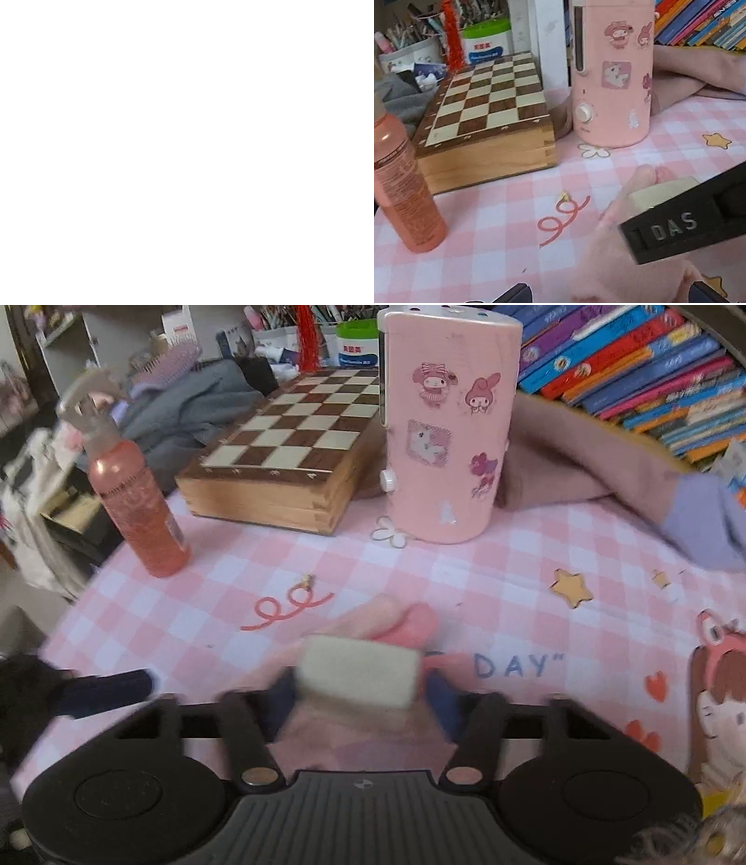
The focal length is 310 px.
Prompt: Which is closer to the camera if you compare the pink stickered appliance located at <611, 69> and the salmon spray bottle located at <396, 184>?
Response: The salmon spray bottle

Prompt: Which is closer to the camera if you compare the wooden chessboard box located at <487, 122> and the pink checked tablecloth located at <487, 226>?
Response: The pink checked tablecloth

Prompt: Which is closer to the camera if you compare the surface at <451, 33> and the pink plush toy located at <631, 279>?
Response: The pink plush toy located at <631, 279>

Prompt: Which is closer to the camera if you compare the surface at <684, 142> and the surface at <718, 279>?
Response: The surface at <718, 279>

